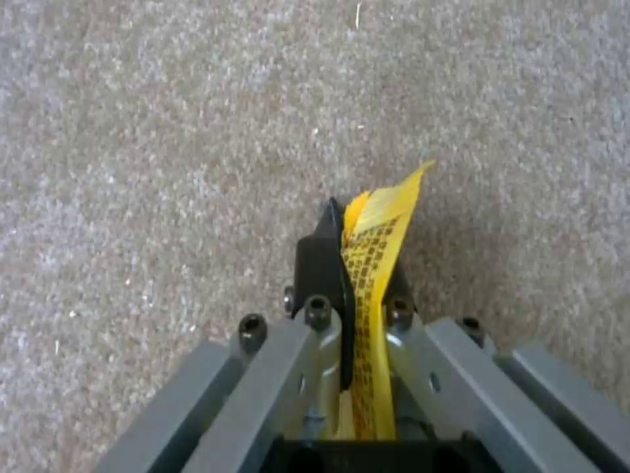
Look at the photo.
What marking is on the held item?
Rows of small dark print

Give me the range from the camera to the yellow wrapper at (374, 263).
0.107 m

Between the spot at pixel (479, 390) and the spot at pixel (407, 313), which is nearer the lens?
the spot at pixel (479, 390)

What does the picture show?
A gripper with grey arms and black fingertips holds a crumpled yellow wrapper above a beige, speckled carpet.

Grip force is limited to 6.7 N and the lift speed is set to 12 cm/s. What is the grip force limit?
6.7 N

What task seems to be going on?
Picking up a wrapper

